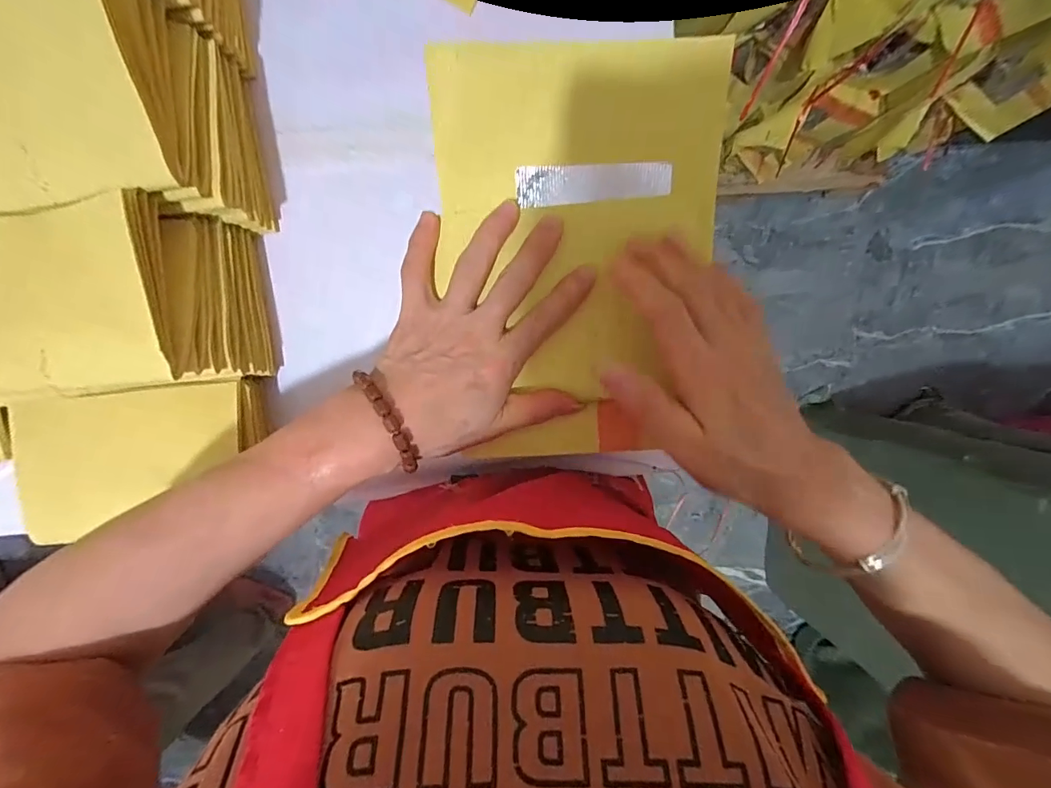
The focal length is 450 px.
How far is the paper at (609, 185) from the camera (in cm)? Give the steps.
Edges: (571, 42), (571, 456)
True span ≈ 23.9 cm
Span in the image = 456 − 42 = 414 px
Distance = focal length × true span / span in the image = 450 × 23.9 / 414 = 26.0 cm
